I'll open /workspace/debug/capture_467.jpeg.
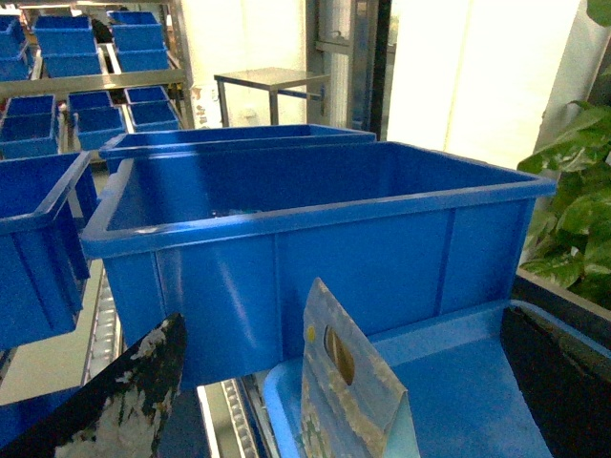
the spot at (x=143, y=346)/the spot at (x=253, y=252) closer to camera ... spot at (x=143, y=346)
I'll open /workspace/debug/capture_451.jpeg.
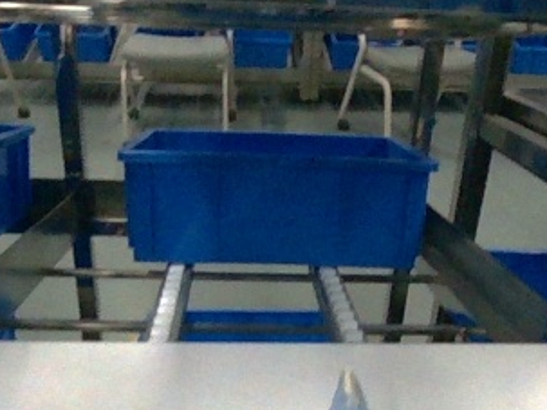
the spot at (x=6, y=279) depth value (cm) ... 95.0
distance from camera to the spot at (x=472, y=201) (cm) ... 133.5
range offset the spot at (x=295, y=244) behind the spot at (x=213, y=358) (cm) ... 44.8
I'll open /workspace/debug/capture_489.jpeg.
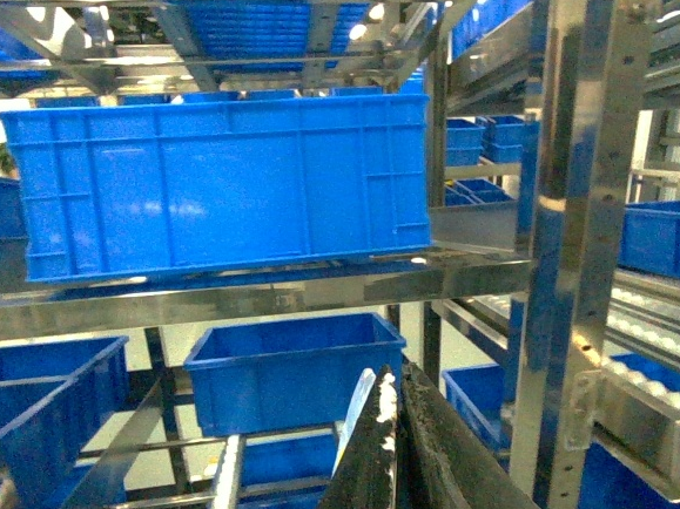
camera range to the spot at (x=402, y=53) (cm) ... 100.2
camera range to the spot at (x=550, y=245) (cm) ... 53.7
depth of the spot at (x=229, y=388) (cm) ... 98.6
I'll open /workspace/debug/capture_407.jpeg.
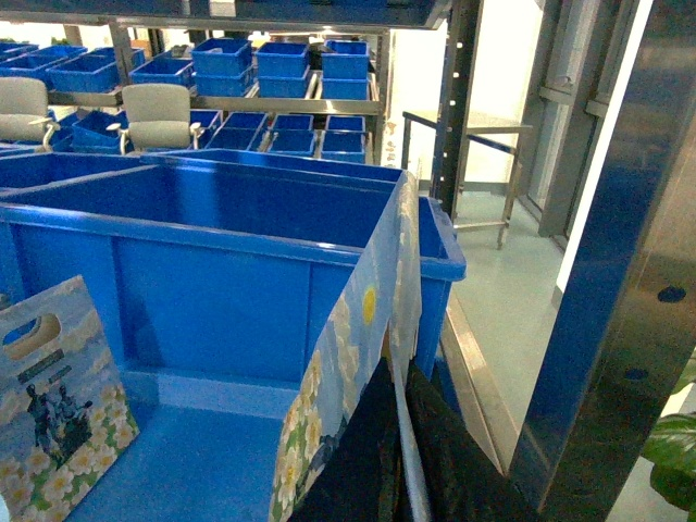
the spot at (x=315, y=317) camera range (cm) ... 40.9
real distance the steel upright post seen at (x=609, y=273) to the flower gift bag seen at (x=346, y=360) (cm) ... 15.7
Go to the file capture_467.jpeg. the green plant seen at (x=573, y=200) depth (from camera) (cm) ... 105.1
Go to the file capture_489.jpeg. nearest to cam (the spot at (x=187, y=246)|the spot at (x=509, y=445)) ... spot at (x=187, y=246)
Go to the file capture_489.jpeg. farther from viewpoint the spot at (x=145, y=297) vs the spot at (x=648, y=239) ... spot at (x=648, y=239)
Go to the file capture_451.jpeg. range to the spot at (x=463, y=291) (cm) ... 102.1
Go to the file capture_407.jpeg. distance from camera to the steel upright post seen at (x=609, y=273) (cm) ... 21.9
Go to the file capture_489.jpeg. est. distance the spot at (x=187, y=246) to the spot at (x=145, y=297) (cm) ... 6.8
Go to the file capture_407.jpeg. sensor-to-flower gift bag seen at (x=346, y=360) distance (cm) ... 13.5
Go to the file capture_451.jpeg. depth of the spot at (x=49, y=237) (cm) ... 116.5
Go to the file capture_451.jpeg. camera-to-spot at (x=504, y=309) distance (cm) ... 88.6
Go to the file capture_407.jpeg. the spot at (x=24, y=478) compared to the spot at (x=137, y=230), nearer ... spot at (x=24, y=478)
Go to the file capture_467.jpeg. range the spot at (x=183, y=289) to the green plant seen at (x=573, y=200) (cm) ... 110.8
